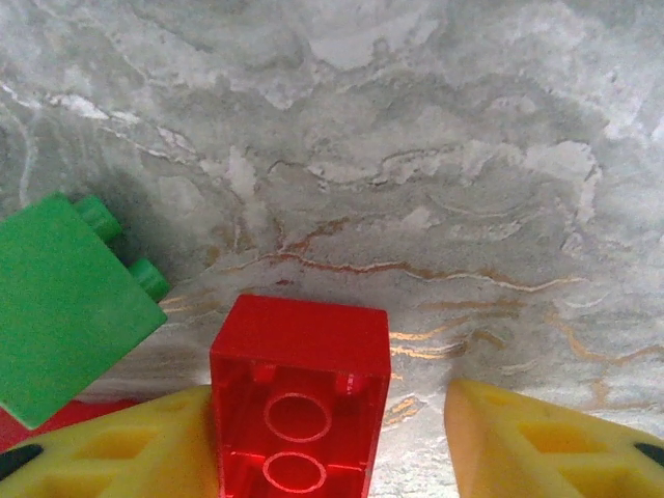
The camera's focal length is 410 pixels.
What's the range from the camera to the spot at pixel (29, 191)?
A. 0.08 m
B. 0.16 m
-> A
Is the spot at pixel (253, 33) nearer the camera than the spot at pixel (454, 394), or is it the reverse?
A. the spot at pixel (253, 33)
B. the spot at pixel (454, 394)
-> A
camera to the spot at pixel (616, 221) distance pls
A. 0.14 m
B. 0.08 m
-> B
Tell me the distance between the spot at pixel (549, 102) and the spot at pixel (29, 191).
A. 0.15 m
B. 0.23 m
C. 0.34 m
D. 0.10 m
-> D
Estimate the distance between the camera and the spot at pixel (549, 102).
A. 0.03 m
B. 0.10 m
C. 0.05 m
D. 0.07 m
-> D
